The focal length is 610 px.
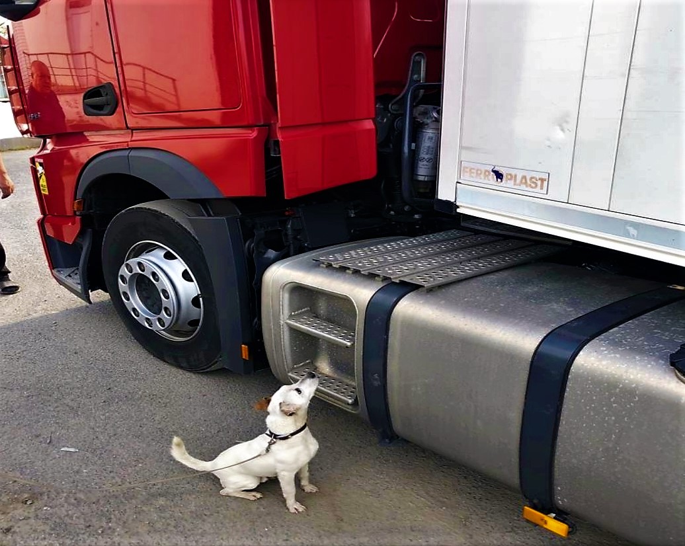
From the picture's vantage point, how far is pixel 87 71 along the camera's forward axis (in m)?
3.31

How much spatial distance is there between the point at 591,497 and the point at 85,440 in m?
2.32

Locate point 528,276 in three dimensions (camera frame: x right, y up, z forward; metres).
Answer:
(0.73, -0.01, 2.40)

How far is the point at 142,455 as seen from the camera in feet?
9.39

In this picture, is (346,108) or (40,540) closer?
(40,540)

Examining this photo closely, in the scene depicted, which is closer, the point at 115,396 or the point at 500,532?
the point at 500,532

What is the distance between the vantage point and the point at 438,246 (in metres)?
2.80

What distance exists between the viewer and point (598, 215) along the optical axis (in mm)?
1952

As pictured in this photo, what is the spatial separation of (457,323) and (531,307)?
26cm

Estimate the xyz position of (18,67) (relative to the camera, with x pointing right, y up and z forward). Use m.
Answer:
(-2.07, 1.31, 3.90)

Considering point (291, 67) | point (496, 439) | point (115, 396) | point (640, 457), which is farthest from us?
point (115, 396)

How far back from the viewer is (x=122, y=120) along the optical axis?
10.6ft

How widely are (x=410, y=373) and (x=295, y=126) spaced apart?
4.00 ft

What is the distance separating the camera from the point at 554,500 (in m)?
1.96

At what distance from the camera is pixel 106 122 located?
3.34 m

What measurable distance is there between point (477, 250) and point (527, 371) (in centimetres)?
92

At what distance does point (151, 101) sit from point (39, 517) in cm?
195

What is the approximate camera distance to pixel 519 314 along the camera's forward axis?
2.04 metres

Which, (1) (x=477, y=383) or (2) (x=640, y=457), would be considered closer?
(2) (x=640, y=457)

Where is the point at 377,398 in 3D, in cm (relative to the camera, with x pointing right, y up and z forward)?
(14, -49, 240)

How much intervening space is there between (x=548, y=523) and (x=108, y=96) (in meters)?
2.89

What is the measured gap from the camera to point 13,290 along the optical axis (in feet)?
17.3

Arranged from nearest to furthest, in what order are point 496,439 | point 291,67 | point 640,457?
point 640,457 → point 496,439 → point 291,67
